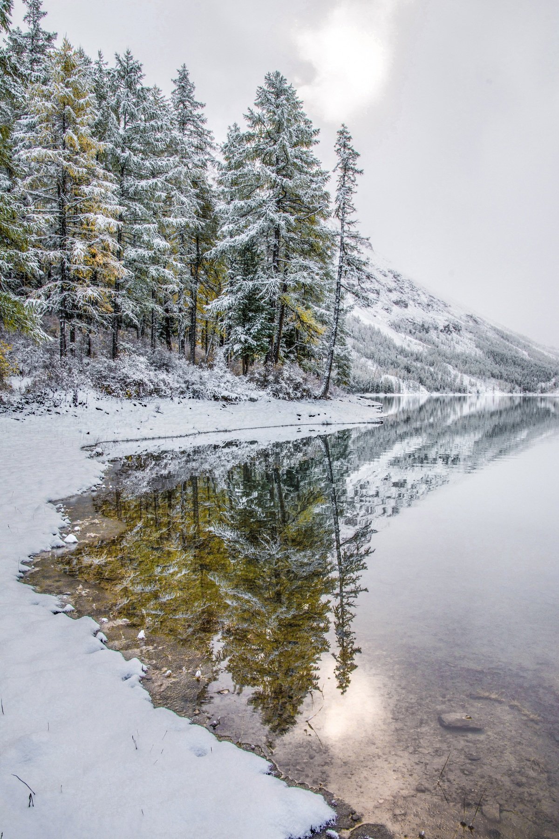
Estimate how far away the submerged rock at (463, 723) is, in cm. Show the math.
Opposite edges: (439, 722), (481, 725)
Real size ≈ 35.1 cm
Size in the image = √((481 − 439)² + (725 − 722)²) = 42 px
Focal length ≈ 410 px
Distance = focal length × real size / size in the image = 410 × 35.1 / 42 = 342.6 cm
